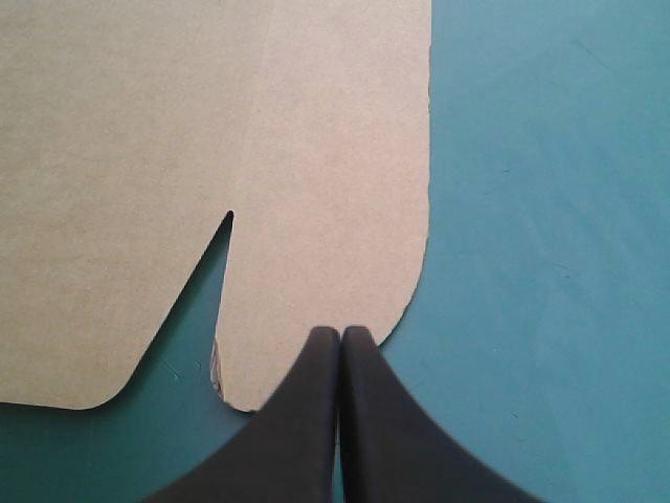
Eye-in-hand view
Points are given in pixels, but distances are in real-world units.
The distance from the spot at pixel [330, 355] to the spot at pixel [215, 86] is 24 cm.
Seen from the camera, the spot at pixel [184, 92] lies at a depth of 30 cm.
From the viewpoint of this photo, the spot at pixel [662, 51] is 32 cm away.
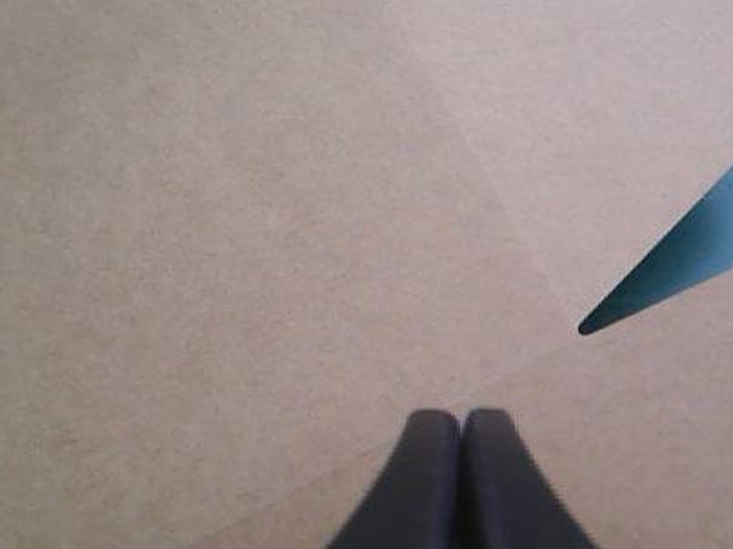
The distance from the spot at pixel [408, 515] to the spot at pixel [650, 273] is 18 cm.
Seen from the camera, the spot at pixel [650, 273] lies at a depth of 26 cm.
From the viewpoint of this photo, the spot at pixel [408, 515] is 9 cm away.
